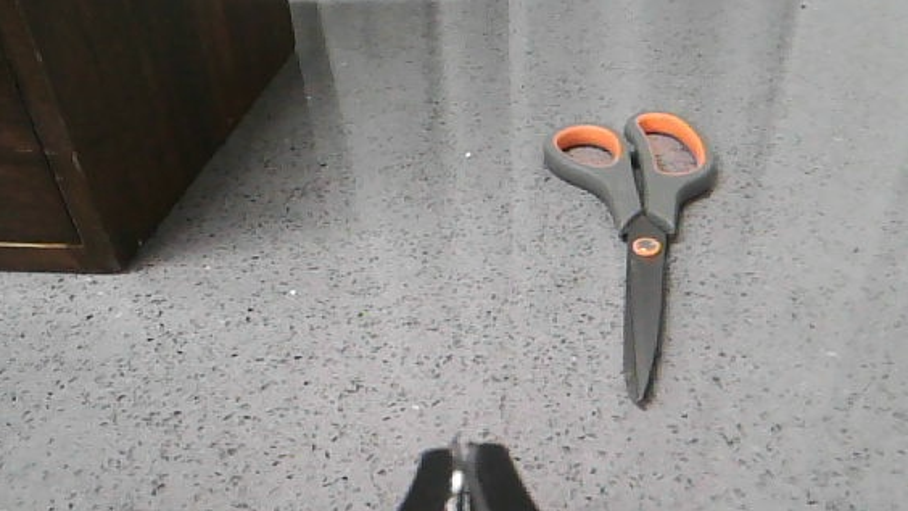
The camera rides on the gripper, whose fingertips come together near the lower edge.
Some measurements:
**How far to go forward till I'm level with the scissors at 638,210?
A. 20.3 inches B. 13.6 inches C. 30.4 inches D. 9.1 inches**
D

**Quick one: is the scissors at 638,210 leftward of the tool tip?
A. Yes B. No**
B

